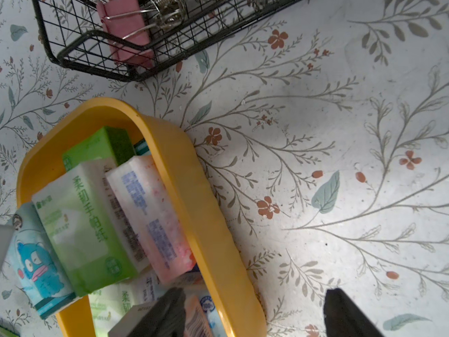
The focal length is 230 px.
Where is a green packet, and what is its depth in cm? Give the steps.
Location: (92, 236)
Opposite edges: (69, 171), (111, 283)
Apparent span = √((111 - 69)² + (283 - 171)²) = 120 px
Physical span ≈ 7.2 cm
Depth = focal length · physical span / apparent span = 230 · 7.2 / 120 = 13.8 cm
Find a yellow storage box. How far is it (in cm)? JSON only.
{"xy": [101, 112], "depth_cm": 17.2}
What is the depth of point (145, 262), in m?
0.156
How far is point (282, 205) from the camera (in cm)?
19.6
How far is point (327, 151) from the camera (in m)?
0.180
